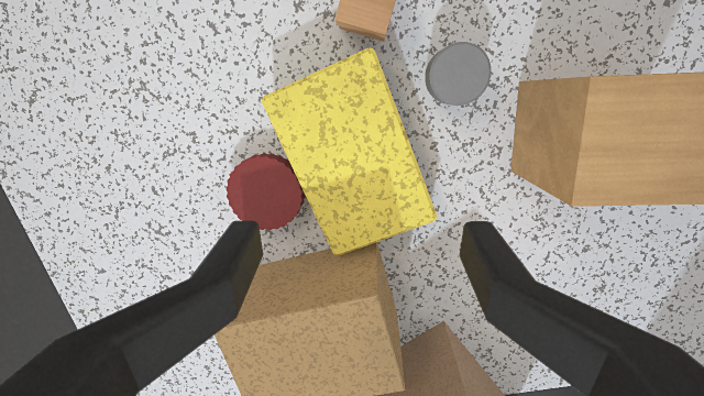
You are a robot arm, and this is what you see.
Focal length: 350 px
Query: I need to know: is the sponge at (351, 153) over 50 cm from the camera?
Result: no
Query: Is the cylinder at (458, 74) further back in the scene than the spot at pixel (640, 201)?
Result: yes
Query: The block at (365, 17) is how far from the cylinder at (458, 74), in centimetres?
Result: 5.9 cm
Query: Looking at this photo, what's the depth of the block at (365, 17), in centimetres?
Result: 18.7 cm
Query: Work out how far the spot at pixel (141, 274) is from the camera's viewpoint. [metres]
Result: 0.273 m
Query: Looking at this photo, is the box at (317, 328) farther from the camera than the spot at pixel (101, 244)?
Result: no
